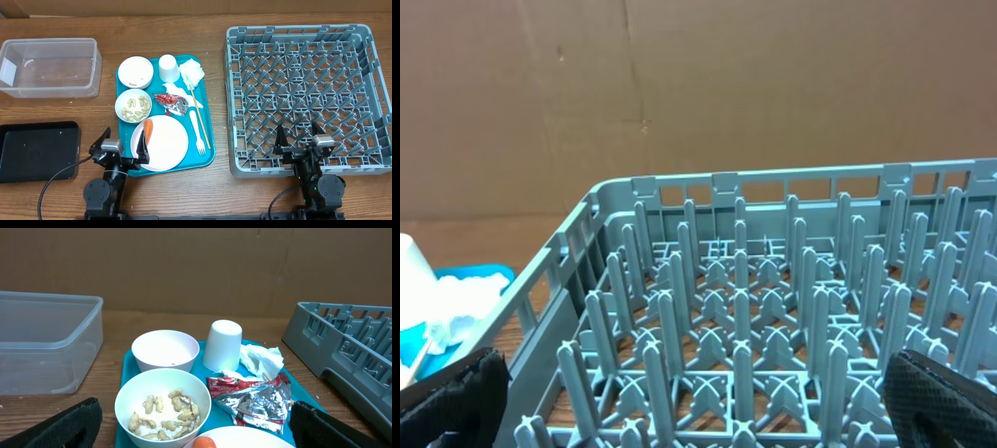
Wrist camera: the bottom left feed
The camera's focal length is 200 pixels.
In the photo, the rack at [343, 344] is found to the right of the gripper.
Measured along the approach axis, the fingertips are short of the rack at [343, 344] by 9.7 inches.
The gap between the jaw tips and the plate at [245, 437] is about 7.3 inches.
